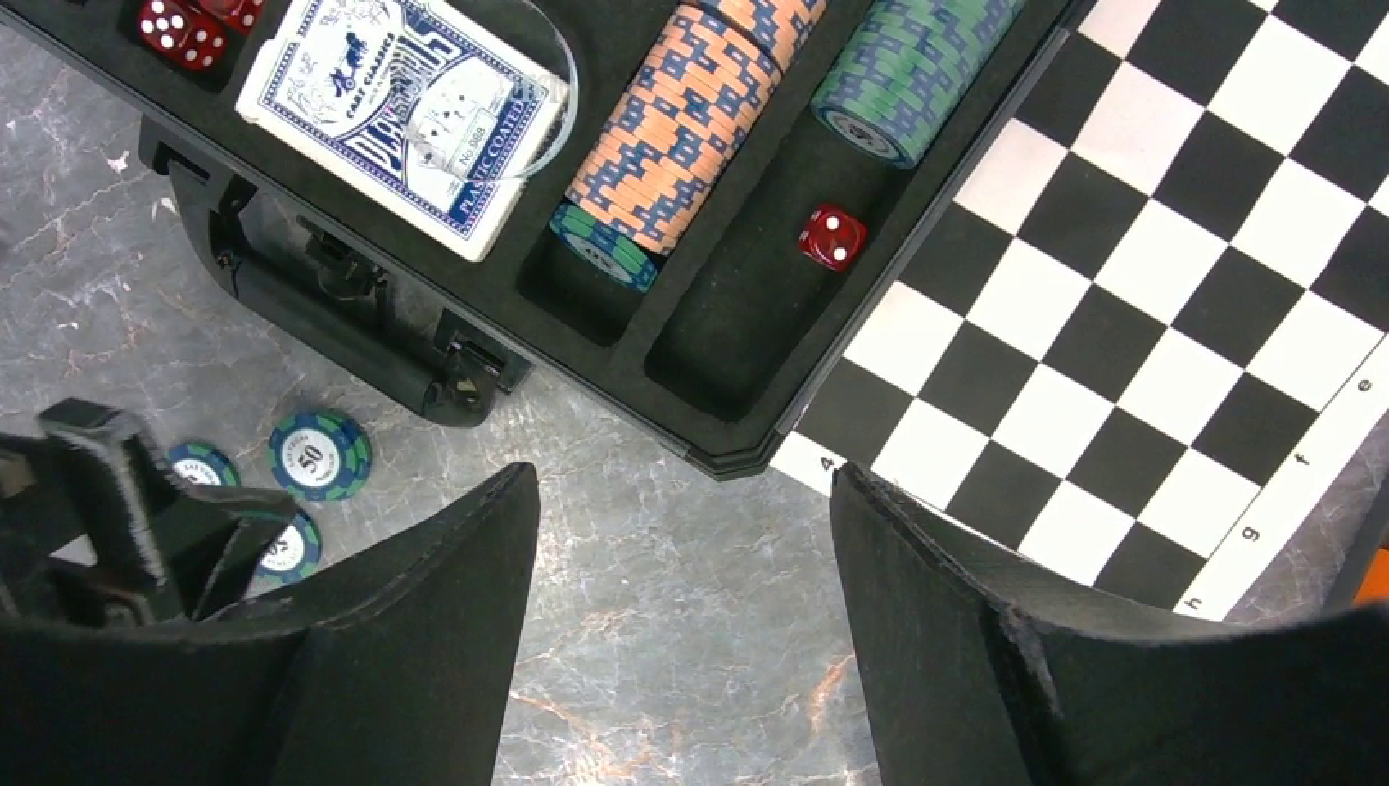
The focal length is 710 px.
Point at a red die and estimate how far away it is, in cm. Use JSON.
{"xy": [836, 233], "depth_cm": 23.9}
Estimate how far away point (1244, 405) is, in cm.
28.9
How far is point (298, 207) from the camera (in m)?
0.24
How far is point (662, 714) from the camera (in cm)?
33.4
